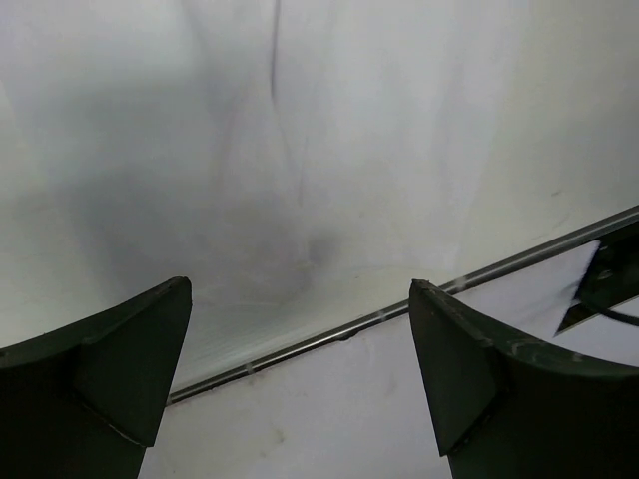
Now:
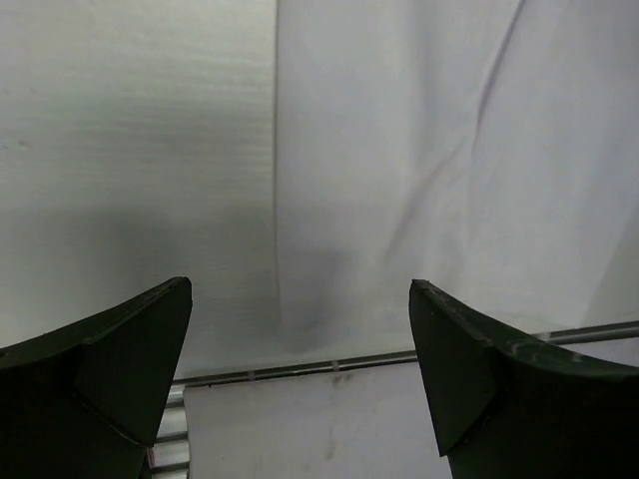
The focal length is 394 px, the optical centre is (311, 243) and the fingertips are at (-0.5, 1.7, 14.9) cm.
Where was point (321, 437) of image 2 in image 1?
[265, 429]
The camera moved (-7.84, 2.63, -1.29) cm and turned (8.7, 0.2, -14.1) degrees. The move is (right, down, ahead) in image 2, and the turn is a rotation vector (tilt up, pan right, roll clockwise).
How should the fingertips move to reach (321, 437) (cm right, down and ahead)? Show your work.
Match in image 1: (265, 429)
Lens distortion: small
With the camera's turn undone = (265, 429) rotated by (-8.7, -0.2, 14.1) degrees = (204, 489)
Shift in x = 204 - 321 = -117 px
Pixels from centre = 204 - 311 = -107 px
Depth = (focal length × move right - pixels from centre × move ahead) / shift = (394 × (-7.84) - (-107) × (-1.29)) / (-117) = (-3088.96 - 138.03) / (-117) = -3226.99 / (-117) = 27.6 cm
Right of the camera ≈ 0.7 cm
Down from the camera ≈ 13.8 cm
Offset = (right, down, depth) - fingertips = (0.7, 13.8, 27.6) - (-0.5, 1.7, 14.9) = (1.2, 12.1, 12.7) cm
Between the fingers? no
